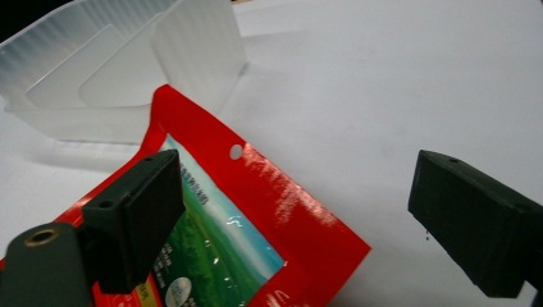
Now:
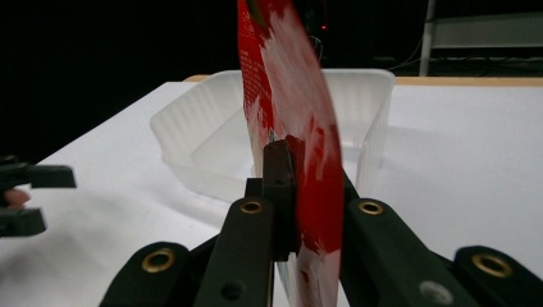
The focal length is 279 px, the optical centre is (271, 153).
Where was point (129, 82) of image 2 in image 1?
hidden
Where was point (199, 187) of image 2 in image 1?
[59, 133]
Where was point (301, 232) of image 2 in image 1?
on the gripper
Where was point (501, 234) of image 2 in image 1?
[339, 108]
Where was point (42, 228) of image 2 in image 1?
out of view
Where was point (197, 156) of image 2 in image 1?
[35, 96]
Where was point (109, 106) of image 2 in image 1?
hidden
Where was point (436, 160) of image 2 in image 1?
[298, 55]
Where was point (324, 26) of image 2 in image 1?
out of view
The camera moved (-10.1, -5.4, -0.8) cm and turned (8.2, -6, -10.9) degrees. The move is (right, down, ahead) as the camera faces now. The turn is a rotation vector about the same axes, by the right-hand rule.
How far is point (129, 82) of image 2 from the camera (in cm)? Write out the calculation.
Same point in image 1: hidden, so can't triangulate
Depth by eye ≈ 113.0 cm
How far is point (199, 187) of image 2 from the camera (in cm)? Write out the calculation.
Same point in image 1: (59, 133)
Lens distortion: small
Without the rotation = (59, 133) rotated by (-8.2, 6, 10.9) degrees = (107, 139)
Shift in x = 107 − 199 = -92 px
Pixels from centre = 107 − 271 = -164 px
Depth = (focal length × move right − pixels from centre × move ahead) ÷ shift = (279 × (-10.1) − (-164) × (-0.8)) ÷ (-92) = (-2817.9 − 131.2) ÷ (-92) = -2949.1 ÷ (-92) = 32.1 cm
